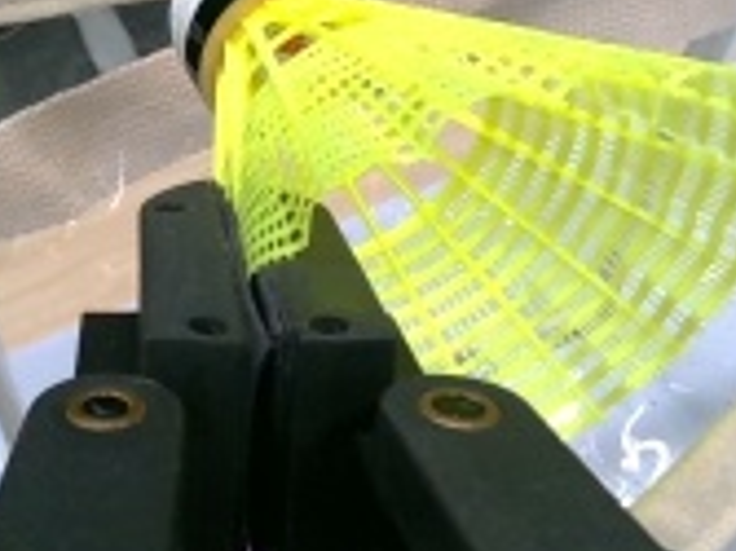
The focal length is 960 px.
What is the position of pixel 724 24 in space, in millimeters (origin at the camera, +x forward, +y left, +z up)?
(229, -76, 55)

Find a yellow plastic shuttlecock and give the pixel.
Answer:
(486, 218)

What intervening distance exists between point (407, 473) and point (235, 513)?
2.2 centimetres

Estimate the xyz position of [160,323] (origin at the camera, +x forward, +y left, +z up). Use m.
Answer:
(0.084, 0.019, -0.004)

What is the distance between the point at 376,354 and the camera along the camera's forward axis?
0.085 meters

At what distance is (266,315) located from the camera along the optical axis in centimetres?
9.2

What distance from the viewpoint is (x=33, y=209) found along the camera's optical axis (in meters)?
0.184

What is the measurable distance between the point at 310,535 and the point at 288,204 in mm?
41

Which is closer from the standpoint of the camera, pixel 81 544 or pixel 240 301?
pixel 81 544

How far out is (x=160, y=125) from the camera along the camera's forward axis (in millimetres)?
205

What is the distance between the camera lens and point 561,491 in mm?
69

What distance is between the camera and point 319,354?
8.3cm

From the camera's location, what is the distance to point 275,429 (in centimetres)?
8.7

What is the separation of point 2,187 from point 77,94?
25mm

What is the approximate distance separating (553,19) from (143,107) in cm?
9.1

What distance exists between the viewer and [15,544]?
2.27 inches
